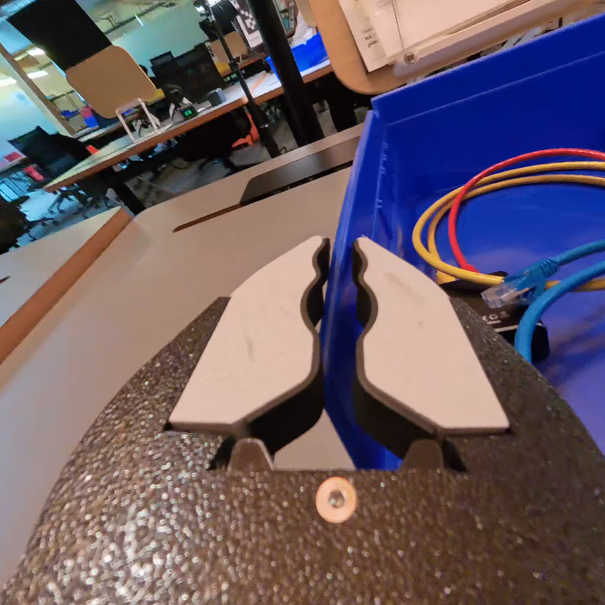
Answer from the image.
The distance between the lens and pixel (x=529, y=161) is 26.1 cm.
Of pixel (x=309, y=454) and pixel (x=150, y=190), the one nearer the lens is pixel (x=309, y=454).
The camera is separated from pixel (x=382, y=324) by 8.4 cm.
The distance between the camera and pixel (x=212, y=37) comes out to 334.7 cm.
Between pixel (x=391, y=267) and pixel (x=451, y=454), the greater distance from the camera belongs to pixel (x=391, y=267).
The actual distance between pixel (x=150, y=190) and pixel (x=529, y=161) is close to 274.9 cm.
The distance separating pixel (x=309, y=454) and pixel (x=212, y=37) is roughly 435.2 cm.
The Euclidean distance from pixel (x=382, y=324) to pixel (x=391, y=267) measures 2.7 cm.
